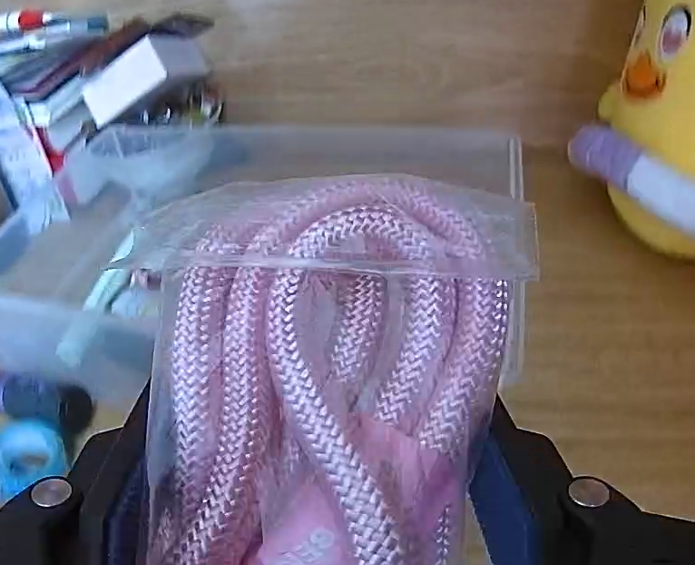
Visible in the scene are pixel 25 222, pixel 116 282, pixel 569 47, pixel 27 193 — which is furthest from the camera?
pixel 27 193

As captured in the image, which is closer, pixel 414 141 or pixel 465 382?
pixel 465 382

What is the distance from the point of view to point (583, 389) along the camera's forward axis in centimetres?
24.1

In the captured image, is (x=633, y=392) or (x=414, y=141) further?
(x=414, y=141)

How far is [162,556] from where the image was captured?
81 millimetres

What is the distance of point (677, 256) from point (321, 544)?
0.30m

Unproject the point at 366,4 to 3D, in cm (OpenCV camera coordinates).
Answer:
(1.5, -19.2, 35.7)

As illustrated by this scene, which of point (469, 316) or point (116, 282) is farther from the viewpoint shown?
point (116, 282)

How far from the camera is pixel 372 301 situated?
0.338ft

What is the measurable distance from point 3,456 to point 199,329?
0.19 m

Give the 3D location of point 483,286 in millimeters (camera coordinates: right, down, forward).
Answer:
(25, 1, 101)

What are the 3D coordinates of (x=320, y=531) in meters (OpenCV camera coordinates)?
(-0.004, 0.039, 0.082)

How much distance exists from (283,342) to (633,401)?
7.90 inches

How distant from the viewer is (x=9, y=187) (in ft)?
1.26

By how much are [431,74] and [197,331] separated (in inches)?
13.22

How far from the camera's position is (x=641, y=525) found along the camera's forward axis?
7.0 cm

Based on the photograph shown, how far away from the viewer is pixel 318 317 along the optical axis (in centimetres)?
10.1

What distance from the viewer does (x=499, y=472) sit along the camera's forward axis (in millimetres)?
87

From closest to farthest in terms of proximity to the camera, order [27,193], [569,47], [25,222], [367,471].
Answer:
[367,471]
[25,222]
[569,47]
[27,193]

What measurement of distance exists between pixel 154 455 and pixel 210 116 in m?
0.33

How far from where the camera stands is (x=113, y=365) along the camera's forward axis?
0.23 metres

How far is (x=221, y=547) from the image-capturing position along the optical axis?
8.2 centimetres

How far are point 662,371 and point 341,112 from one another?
0.29 meters
